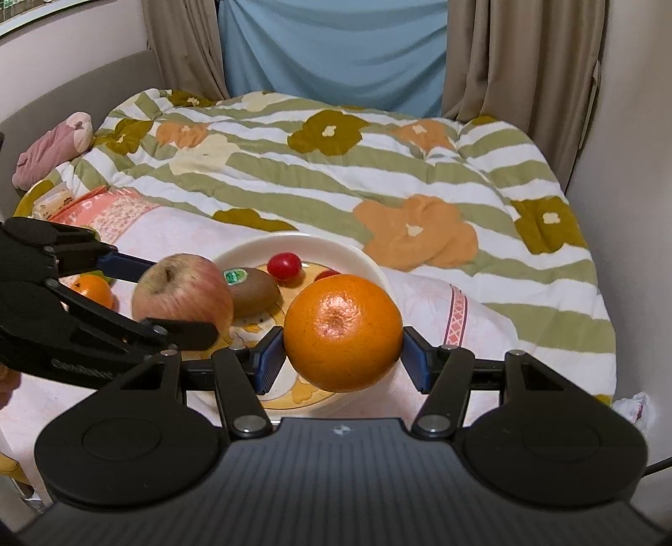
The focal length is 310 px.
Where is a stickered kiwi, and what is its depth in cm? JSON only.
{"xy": [256, 291], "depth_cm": 26.8}
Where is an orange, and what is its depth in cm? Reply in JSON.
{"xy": [341, 333], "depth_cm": 11.9}
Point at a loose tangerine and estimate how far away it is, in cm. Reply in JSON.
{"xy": [93, 289], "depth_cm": 25.7}
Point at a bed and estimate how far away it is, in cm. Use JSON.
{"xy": [378, 167], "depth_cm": 77.5}
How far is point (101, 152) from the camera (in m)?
0.849
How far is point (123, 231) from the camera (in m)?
0.388
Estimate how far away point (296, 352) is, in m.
0.123
